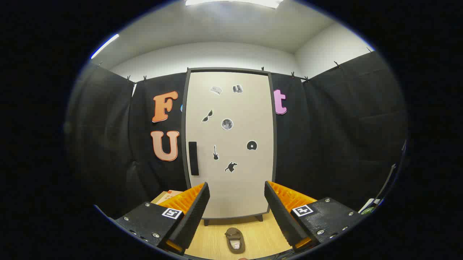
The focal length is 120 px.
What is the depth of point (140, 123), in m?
0.897
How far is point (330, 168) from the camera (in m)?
0.756
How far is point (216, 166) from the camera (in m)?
0.434
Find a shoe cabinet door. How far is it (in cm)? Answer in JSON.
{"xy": [231, 144], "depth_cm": 44.1}
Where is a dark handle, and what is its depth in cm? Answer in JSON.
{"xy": [193, 158], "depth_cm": 39.7}
